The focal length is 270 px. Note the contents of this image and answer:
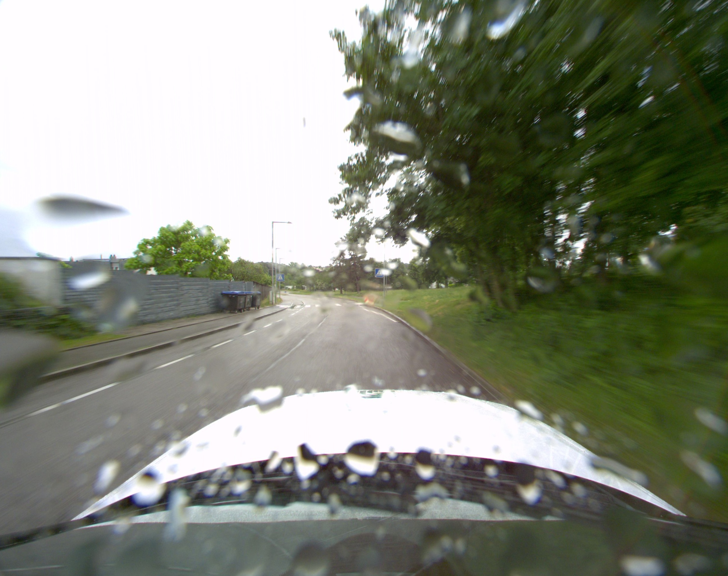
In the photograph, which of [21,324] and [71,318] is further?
[71,318]

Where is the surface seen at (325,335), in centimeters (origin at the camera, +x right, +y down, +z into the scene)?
(-145, 160, 900)

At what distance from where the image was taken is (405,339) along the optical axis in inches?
310

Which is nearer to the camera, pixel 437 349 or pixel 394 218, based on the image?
pixel 437 349

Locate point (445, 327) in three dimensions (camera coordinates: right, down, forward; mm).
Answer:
(2511, 1334, 9018)

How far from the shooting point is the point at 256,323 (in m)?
13.0

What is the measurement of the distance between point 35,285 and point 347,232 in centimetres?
1014

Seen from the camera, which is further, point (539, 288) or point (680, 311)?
point (539, 288)

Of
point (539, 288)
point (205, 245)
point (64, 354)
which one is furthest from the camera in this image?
point (205, 245)

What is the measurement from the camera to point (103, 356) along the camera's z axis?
242 inches

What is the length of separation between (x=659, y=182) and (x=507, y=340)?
3.77m

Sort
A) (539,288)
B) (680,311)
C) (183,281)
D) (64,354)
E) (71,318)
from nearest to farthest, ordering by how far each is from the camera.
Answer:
1. (680,311)
2. (64,354)
3. (71,318)
4. (539,288)
5. (183,281)

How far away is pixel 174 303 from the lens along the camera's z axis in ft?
41.9

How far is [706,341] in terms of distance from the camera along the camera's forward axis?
11.1ft

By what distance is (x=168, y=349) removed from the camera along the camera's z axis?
738 centimetres

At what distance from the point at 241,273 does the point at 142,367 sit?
87.7 feet

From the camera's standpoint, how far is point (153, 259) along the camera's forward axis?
62.4 feet

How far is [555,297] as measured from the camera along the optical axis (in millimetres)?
7897

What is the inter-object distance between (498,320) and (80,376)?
9.87m

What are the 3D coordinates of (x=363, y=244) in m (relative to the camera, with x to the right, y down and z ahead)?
(-0.27, -1.81, 12.04)

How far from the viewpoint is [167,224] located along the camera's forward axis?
19830 mm

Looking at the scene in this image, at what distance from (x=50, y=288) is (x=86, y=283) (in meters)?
0.87

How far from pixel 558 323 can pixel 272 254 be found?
25.4m
